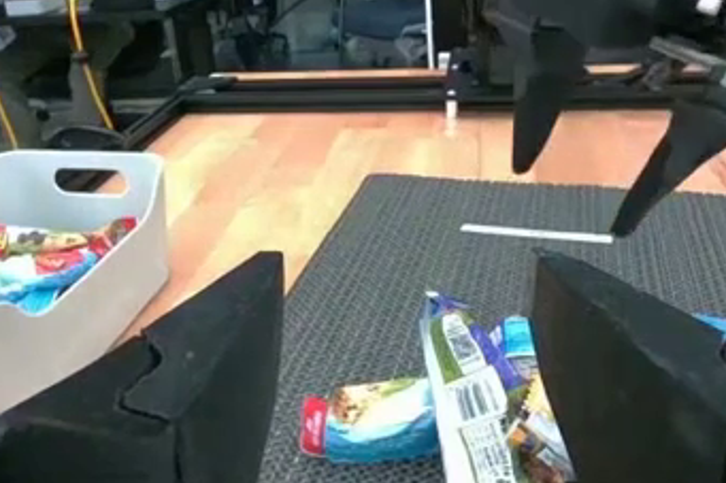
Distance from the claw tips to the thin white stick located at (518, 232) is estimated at 40.7 cm.
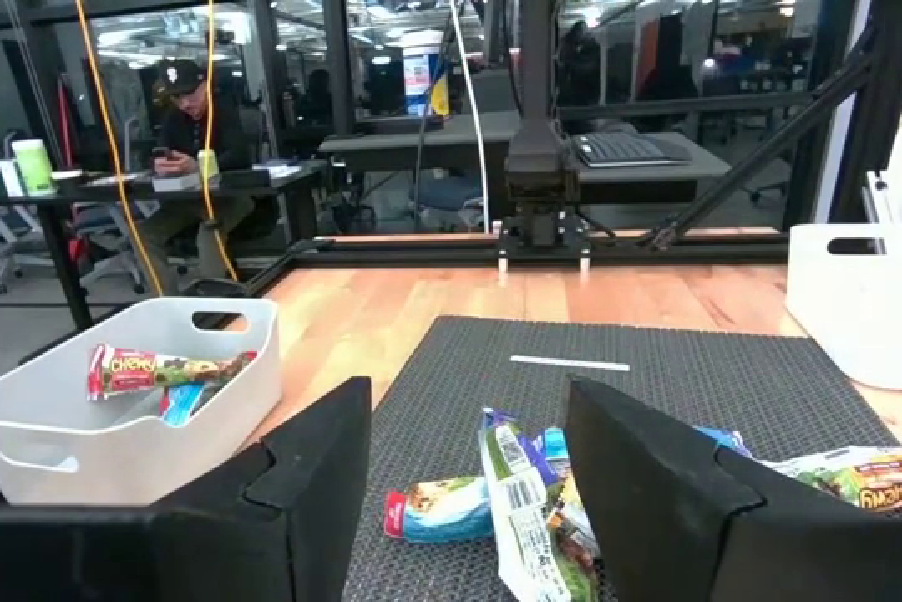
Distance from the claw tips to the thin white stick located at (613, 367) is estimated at 40.9 cm.
